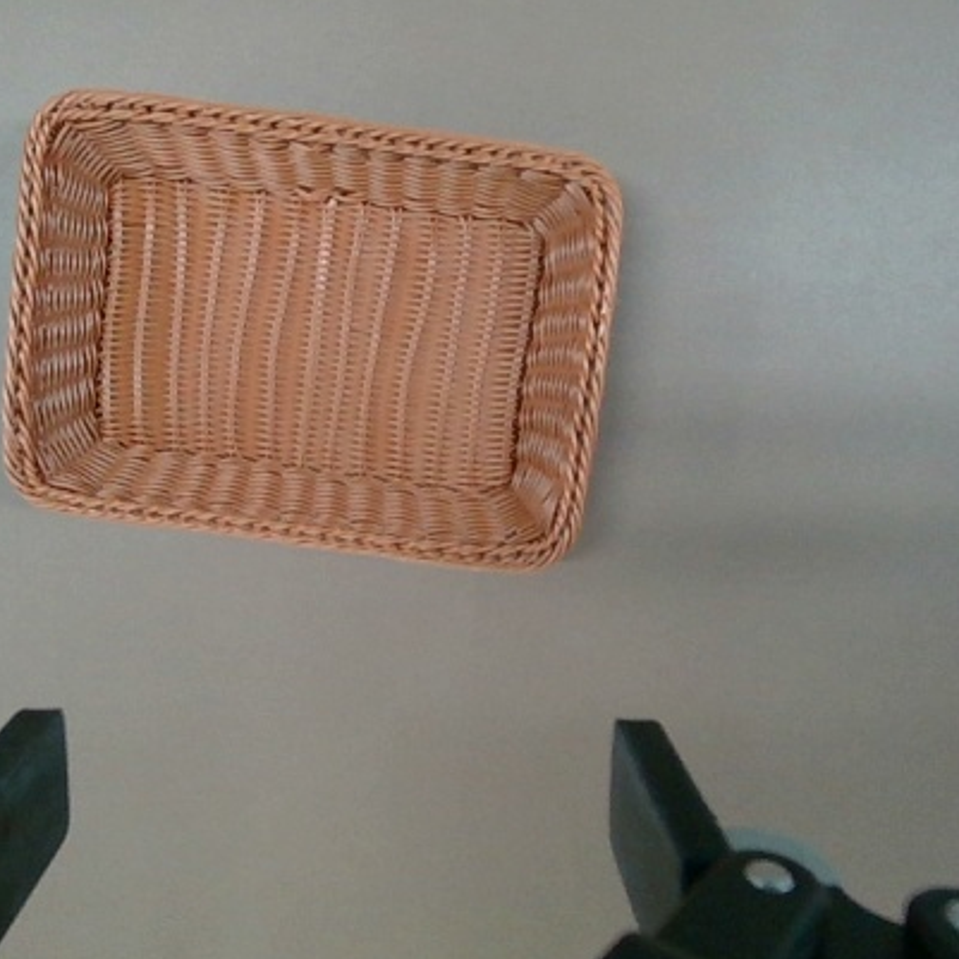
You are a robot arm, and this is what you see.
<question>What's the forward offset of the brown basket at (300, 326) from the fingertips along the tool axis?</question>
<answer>435 millimeters</answer>
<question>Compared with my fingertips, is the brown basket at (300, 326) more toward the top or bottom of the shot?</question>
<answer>top</answer>
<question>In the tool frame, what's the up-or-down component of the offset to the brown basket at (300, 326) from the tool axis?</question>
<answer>up: 83 millimeters</answer>
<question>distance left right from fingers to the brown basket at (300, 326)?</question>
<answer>left: 54 millimeters</answer>
